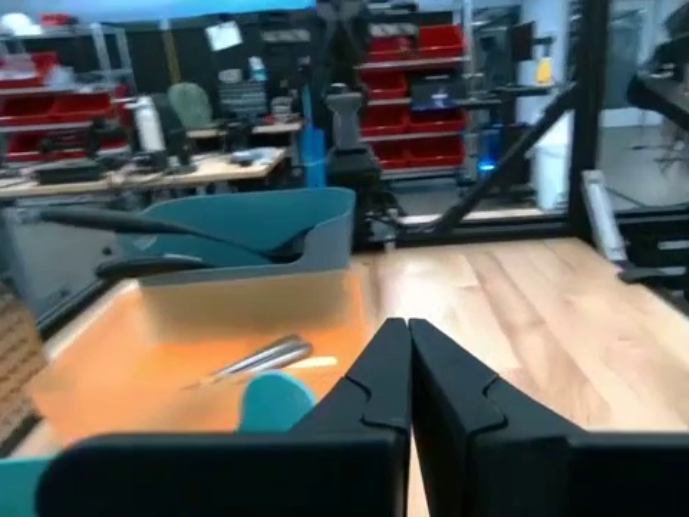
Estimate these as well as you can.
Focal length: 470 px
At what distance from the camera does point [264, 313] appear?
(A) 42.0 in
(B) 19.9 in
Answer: (B)
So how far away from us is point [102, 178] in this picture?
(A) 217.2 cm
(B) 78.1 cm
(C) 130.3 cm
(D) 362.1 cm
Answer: (A)
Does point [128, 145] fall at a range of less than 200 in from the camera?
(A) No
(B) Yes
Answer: (B)
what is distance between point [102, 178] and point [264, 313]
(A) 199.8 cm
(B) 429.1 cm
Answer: (A)
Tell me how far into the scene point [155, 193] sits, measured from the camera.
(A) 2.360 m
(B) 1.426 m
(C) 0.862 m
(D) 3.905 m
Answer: (A)
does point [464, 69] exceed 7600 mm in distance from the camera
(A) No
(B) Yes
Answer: (A)
